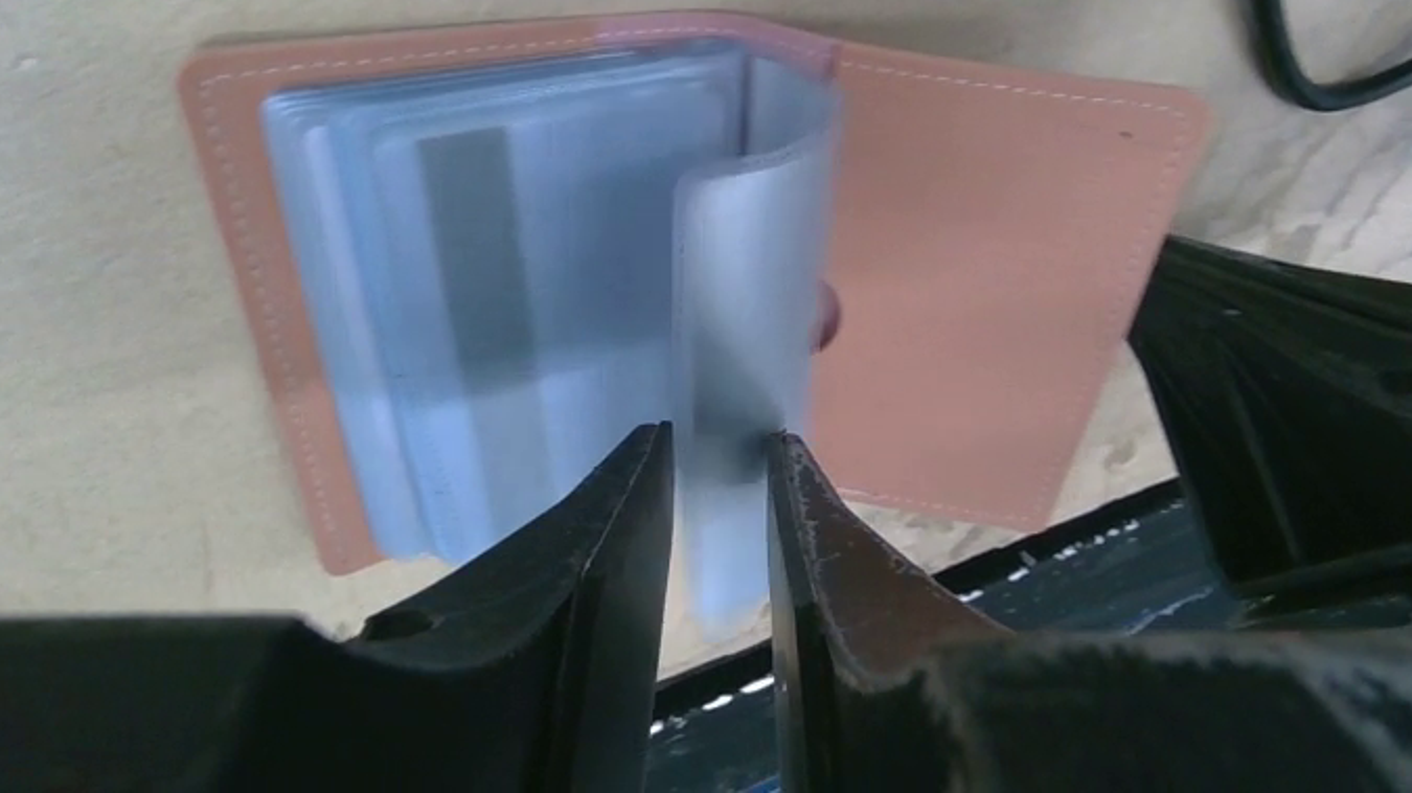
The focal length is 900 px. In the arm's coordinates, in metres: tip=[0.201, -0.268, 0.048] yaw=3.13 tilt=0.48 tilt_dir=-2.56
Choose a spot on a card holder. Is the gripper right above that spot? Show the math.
Card holder: pixel (540, 206)
Where the gripper would land: (718, 446)
Offset right in the picture ≈ -0.019 m
Offset up in the picture ≈ 0.036 m
Picture right, in the arm's axes = (cos(yaw), sin(yaw)) = (cos(3.13), sin(3.13)) = (-1.000, 0.012)
Picture up, in the arm's axes = (-sin(yaw), cos(yaw)) = (-0.012, -1.000)
Move = offset right · picture right + offset up · picture up = -0.019 · (-1.000, 0.012) + 0.036 · (-0.012, -1.000) = (0.019, -0.036) m
Target = tip + move = (0.201, -0.268) + (0.019, -0.036) = (0.220, -0.304) m
Distance to move = √(0.019² + (-0.036)²) = 0.041 m
Lined up (within 0.02 m)? 0.041 ≥ 0.02, so no
